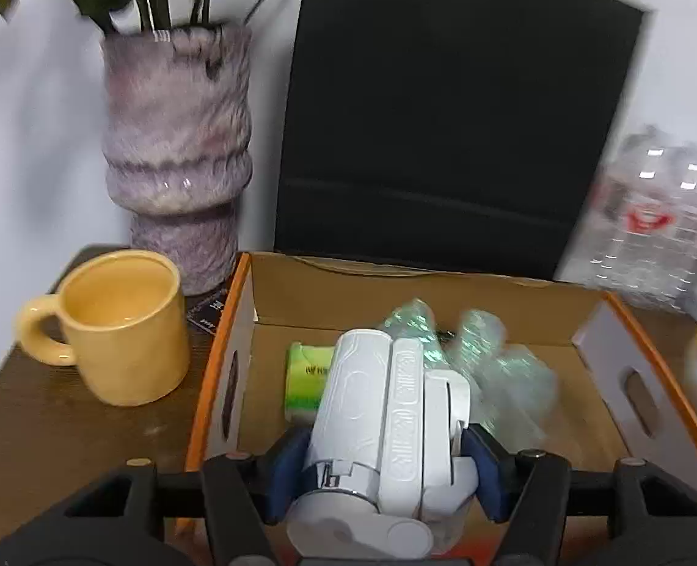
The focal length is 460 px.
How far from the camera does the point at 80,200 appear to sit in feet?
1.499

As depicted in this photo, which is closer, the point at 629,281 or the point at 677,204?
the point at 677,204

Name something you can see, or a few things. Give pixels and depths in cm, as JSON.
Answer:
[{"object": "black paper bag", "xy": [453, 112], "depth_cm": 30.6}, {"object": "purple vase", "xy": [178, 149], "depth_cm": 31.3}, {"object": "green packet", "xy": [304, 383], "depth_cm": 31.0}, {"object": "yellow mug", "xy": [114, 331], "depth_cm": 25.8}, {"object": "open cardboard box", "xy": [645, 392], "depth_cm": 30.4}]

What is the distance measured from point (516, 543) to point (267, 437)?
25.1cm

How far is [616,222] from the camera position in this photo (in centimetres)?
42.6

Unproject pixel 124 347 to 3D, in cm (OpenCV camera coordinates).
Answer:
(-14.5, 3.9, 26.7)

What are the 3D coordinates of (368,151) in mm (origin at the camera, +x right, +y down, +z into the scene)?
(14, -97, 325)

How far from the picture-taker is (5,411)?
27.0 cm

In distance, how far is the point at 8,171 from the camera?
0.429 meters

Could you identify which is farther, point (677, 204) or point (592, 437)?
point (677, 204)

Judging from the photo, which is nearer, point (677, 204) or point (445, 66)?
point (445, 66)

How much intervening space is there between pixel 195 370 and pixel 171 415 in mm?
46

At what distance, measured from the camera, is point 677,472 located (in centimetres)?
24.4

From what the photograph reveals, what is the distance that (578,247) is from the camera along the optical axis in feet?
1.595

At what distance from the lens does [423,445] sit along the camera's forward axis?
0.414 ft

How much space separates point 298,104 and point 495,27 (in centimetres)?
14.7

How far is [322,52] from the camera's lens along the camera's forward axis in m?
0.284

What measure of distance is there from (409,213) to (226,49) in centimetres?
18.9
